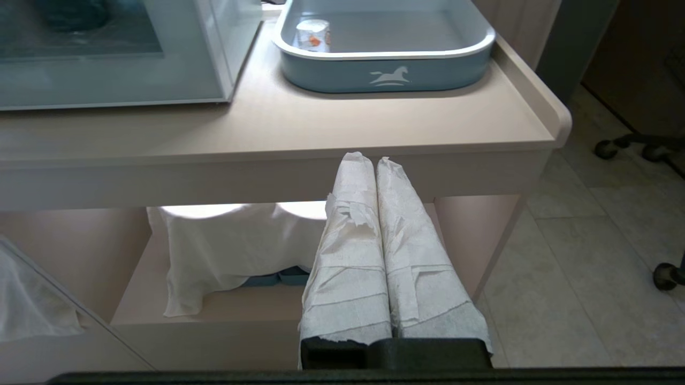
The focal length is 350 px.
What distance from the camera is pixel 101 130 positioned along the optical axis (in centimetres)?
46.3

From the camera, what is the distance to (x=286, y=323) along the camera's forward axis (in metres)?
0.789

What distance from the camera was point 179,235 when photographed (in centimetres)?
71.0

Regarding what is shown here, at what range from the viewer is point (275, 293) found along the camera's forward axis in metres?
0.815

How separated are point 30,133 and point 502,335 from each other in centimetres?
126.0

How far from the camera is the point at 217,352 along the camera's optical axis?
0.899m

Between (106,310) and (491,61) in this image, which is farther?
(106,310)

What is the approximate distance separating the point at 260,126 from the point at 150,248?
0.656 metres

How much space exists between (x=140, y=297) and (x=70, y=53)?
1.957ft

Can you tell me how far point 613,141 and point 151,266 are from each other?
1973mm

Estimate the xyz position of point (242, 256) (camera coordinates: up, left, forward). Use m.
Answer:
(-0.135, 0.217, 0.742)

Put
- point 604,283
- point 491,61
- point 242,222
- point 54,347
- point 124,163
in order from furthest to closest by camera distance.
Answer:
point 604,283 → point 54,347 → point 242,222 → point 491,61 → point 124,163

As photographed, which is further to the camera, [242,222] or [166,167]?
[242,222]

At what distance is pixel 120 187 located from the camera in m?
0.463

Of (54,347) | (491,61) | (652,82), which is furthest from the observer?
(652,82)

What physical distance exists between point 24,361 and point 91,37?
0.958m

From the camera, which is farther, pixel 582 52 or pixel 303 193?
pixel 582 52

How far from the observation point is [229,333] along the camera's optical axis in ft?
2.685

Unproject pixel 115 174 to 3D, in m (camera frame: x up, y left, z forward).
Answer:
(0.025, 0.292, 0.444)

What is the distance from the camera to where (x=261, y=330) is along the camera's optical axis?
80.8cm

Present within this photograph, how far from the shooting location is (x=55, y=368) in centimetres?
94.4

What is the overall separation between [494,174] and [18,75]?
63.2 cm

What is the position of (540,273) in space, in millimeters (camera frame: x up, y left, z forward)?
(-293, -719, 1265)
